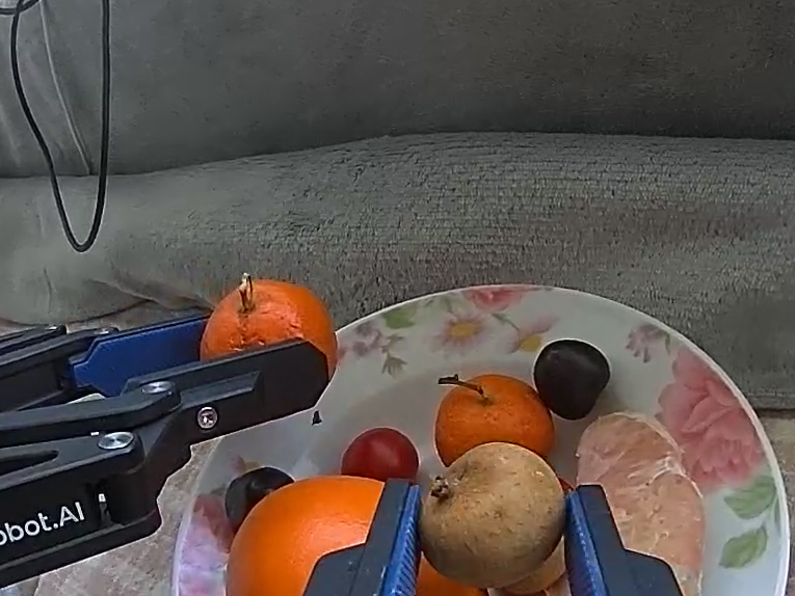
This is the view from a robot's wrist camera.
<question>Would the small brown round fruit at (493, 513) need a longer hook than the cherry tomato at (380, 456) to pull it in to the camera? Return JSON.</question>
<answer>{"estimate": "no"}</answer>
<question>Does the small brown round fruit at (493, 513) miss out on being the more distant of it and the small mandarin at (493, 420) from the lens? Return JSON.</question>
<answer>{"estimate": "yes"}</answer>
